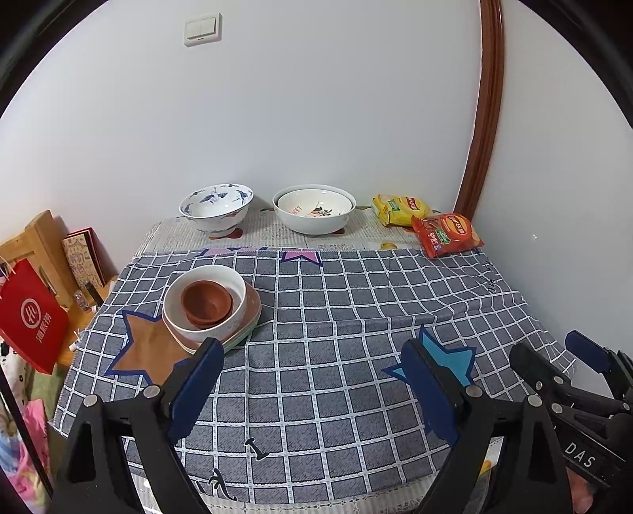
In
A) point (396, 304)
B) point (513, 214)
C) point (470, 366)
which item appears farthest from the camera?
point (513, 214)

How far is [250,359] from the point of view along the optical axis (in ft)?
1.03

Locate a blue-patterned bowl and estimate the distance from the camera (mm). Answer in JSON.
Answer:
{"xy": [215, 209], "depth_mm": 589}

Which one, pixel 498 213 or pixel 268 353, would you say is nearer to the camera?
pixel 268 353

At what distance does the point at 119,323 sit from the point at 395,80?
0.82m

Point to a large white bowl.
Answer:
(314, 213)

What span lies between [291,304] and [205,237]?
301 mm

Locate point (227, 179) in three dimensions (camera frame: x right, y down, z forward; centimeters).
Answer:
(-22.7, -25.5, 58.9)

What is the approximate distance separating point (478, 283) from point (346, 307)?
1.026 feet

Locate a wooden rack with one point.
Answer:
(35, 241)

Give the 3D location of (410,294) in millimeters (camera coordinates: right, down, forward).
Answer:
(185, 37, 432)

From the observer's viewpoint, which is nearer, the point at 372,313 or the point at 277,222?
the point at 372,313

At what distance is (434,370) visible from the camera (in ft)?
0.27

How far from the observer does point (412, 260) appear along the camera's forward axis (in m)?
0.50

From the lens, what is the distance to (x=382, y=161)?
2.024 feet

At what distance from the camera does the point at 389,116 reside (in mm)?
531

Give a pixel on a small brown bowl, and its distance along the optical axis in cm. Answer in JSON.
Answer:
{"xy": [206, 302], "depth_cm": 33.0}

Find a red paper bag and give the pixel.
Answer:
[31,316]

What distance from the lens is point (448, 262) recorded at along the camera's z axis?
0.51 meters

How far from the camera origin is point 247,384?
0.933 ft

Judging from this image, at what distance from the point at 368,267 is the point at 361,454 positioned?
0.34 metres

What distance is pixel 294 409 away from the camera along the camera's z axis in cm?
26.8
